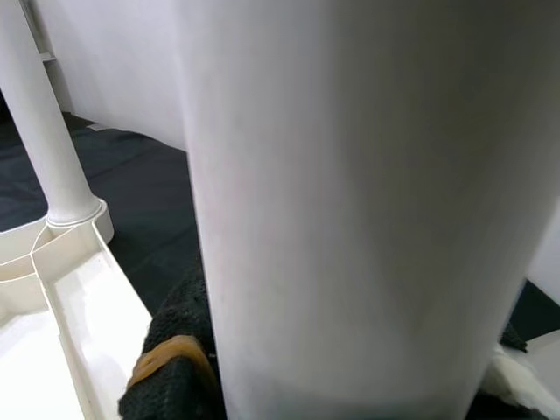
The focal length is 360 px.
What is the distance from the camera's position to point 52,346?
0.245m

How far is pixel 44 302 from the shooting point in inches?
10.68

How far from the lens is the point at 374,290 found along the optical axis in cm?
4.7

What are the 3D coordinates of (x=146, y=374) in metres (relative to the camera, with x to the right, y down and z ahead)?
(-0.023, 0.029, 0.061)

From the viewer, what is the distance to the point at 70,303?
268 millimetres

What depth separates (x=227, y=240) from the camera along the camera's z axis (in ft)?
0.173

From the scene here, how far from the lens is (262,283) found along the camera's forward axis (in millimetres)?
52

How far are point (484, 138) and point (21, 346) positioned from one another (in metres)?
0.308

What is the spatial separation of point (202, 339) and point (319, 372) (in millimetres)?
22

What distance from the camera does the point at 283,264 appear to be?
0.160ft

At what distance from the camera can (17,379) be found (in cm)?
22.6

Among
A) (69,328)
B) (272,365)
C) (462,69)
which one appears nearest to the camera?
(462,69)

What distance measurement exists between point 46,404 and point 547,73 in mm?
273

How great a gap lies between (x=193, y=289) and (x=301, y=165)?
0.139 feet

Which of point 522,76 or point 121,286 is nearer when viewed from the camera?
point 522,76

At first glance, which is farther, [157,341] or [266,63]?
[157,341]

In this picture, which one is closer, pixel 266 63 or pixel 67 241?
pixel 266 63

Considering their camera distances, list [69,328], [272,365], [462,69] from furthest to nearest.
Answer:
[69,328]
[272,365]
[462,69]

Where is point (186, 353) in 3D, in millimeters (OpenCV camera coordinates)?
(-16, 26, 63)

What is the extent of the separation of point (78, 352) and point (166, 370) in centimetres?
21.1

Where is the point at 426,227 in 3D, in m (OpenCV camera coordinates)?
(0.018, 0.002, 0.044)

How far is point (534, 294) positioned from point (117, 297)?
379 millimetres

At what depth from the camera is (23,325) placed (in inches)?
10.35
